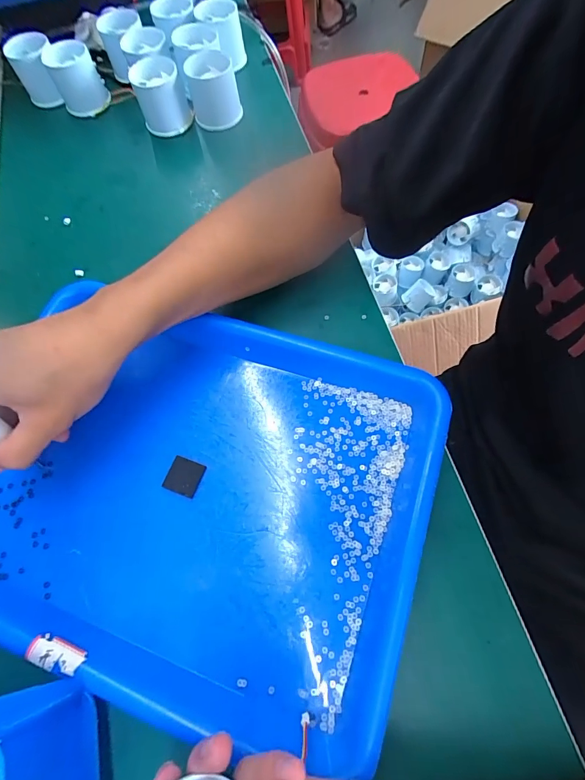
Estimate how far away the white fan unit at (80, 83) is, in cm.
45.6
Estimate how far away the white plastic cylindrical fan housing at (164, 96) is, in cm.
42.9
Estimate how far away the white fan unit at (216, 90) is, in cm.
42.7
